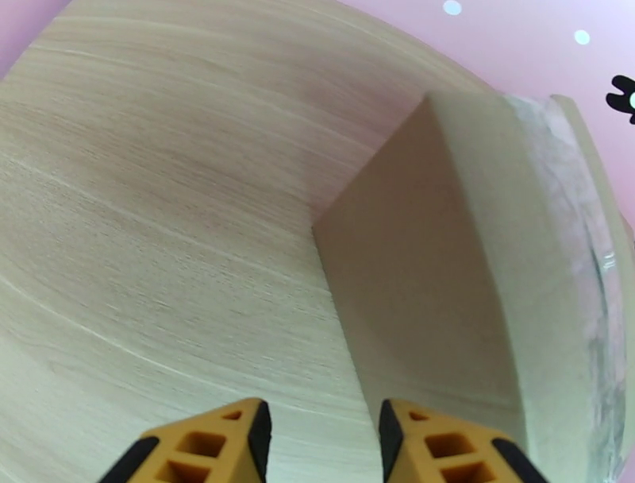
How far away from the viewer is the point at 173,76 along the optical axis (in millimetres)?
244

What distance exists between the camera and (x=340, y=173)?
0.27 meters

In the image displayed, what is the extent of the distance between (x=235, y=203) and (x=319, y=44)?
0.20 metres

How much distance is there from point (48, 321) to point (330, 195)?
246 mm

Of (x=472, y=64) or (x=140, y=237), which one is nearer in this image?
(x=140, y=237)

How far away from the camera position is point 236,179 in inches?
9.53

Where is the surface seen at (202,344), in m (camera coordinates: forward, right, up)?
(0.209, -0.081, -0.066)

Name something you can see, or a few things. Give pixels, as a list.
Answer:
- tape (584,263)

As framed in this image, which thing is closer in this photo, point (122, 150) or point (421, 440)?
point (421, 440)

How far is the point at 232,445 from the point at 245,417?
0.01m

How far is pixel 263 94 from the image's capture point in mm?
265

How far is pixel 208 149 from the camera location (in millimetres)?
240

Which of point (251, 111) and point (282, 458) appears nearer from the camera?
point (282, 458)

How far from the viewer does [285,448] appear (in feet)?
0.68

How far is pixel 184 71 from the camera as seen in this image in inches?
9.77

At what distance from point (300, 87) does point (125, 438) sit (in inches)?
12.73

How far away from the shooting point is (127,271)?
203 millimetres

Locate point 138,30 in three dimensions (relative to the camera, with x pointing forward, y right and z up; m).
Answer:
(0.242, -0.189, 0.222)
